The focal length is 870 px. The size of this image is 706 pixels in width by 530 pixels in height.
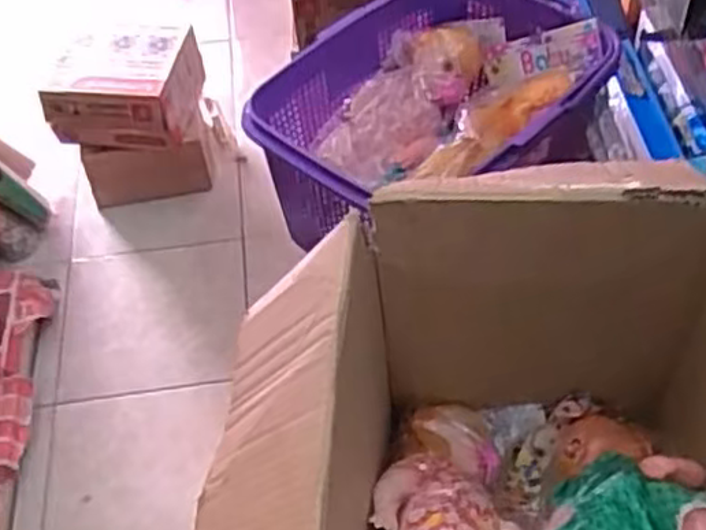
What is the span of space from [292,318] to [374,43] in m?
0.549

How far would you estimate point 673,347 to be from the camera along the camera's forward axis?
71.4cm

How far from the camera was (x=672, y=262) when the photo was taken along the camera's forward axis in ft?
2.110

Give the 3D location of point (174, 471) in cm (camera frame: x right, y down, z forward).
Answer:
(-33.5, 39.0, 164.2)

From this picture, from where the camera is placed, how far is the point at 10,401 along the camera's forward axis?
170.7 centimetres

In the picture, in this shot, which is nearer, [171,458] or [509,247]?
[509,247]

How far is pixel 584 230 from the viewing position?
64.1 cm

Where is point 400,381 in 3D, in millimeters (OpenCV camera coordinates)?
(44, 108, 803)

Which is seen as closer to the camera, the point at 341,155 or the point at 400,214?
the point at 400,214

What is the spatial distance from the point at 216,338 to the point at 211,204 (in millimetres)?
358

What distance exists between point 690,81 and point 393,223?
1.939 feet

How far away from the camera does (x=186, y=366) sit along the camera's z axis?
1.795m

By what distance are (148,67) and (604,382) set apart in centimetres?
143.6

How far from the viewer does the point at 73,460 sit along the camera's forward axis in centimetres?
166.6

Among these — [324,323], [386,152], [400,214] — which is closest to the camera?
[324,323]

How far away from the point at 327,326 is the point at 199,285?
1.406m

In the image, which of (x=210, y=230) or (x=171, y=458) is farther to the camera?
(x=210, y=230)

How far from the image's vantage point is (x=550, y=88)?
1007 millimetres

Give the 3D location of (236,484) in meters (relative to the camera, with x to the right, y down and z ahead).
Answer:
(-0.077, 0.145, 0.573)

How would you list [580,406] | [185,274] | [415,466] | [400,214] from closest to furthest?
[400,214] → [415,466] → [580,406] → [185,274]

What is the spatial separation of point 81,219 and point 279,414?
62.02 inches

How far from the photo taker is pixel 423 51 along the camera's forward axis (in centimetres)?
108.5

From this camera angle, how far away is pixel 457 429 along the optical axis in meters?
0.782
